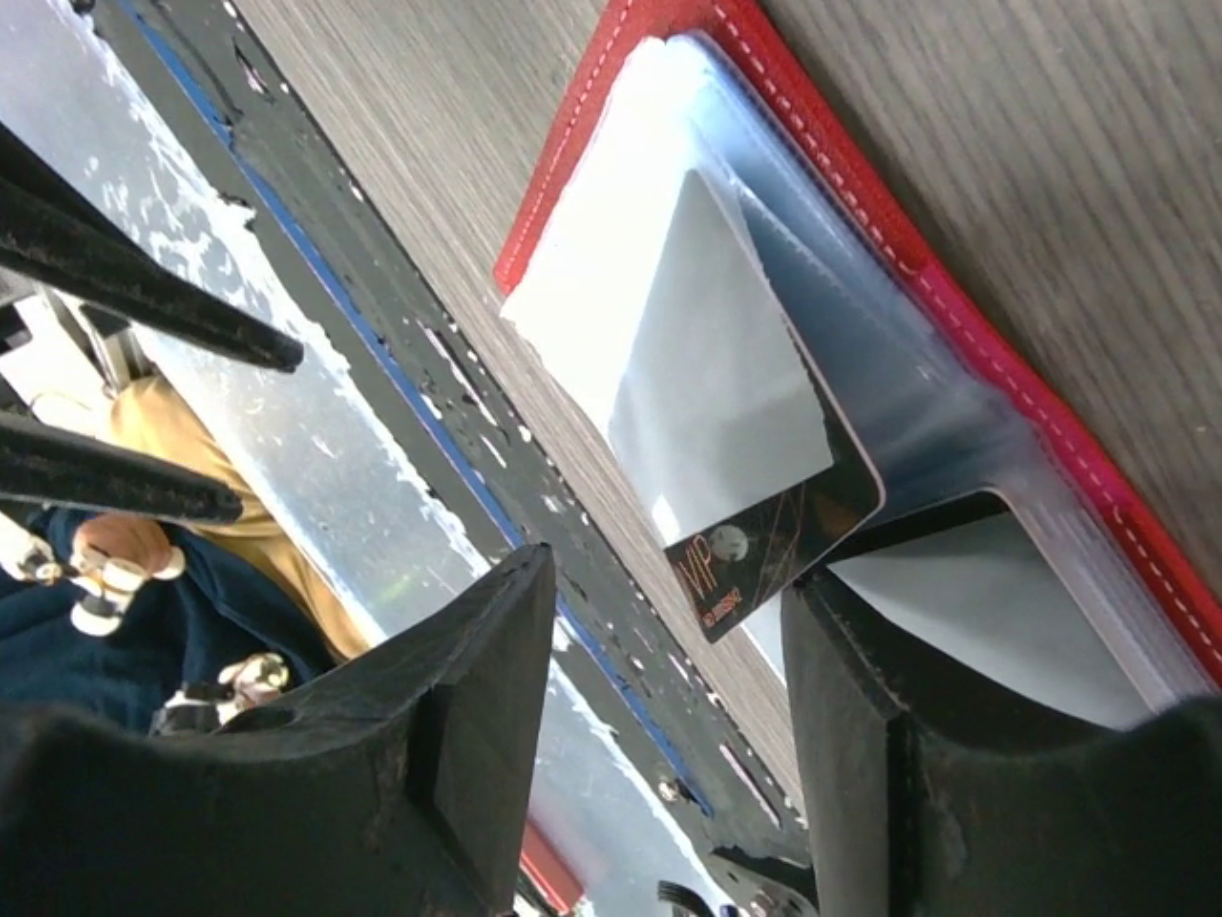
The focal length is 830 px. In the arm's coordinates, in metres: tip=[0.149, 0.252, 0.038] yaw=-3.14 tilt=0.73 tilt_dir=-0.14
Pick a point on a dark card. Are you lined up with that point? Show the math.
Dark card: at (776, 530)
Where the gripper would land if it went straight down: (700, 538)
Offset right in the image ≈ 0.017 m
Offset up in the image ≈ 0.016 m
Image right, in the arm's axes = (cos(yaw), sin(yaw)) = (cos(-3.14), sin(-3.14)) = (-1.000, -0.002)
Image up, in the arm's axes = (-sin(yaw), cos(yaw)) = (0.002, -1.000)
Move = offset right × image right + offset up × image up = 0.017 × (-1.000, -0.002) + 0.016 × (0.002, -1.000) = (-0.017, -0.016) m
Goal = tip + move = (0.149, 0.252) + (-0.017, -0.016) = (0.132, 0.236) m
Length of the move = √((-0.017)² + (-0.016)²) = 0.023 m
Lined up (within 0.02 m)? 0.023 ≥ 0.02, so no
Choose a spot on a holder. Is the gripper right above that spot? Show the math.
Holder: at (1032, 392)
Where the gripper would land if it went straight down: (700, 538)
Offset right in the image ≈ 0.042 m
Offset up in the image ≈ 0.048 m
Image right, in the arm's axes = (cos(yaw), sin(yaw)) = (cos(-3.14), sin(-3.14)) = (-1.000, -0.002)
Image up, in the arm's axes = (-sin(yaw), cos(yaw)) = (0.002, -1.000)
Move = offset right × image right + offset up × image up = 0.042 × (-1.000, -0.002) + 0.048 × (0.002, -1.000) = (-0.042, -0.048) m
Goal = tip + move = (0.149, 0.252) + (-0.042, -0.048) = (0.107, 0.204) m
Length of the move = √((-0.042)² + (-0.048)²) = 0.064 m
Lined up (within 0.02 m)? 0.064 ≥ 0.02, so no
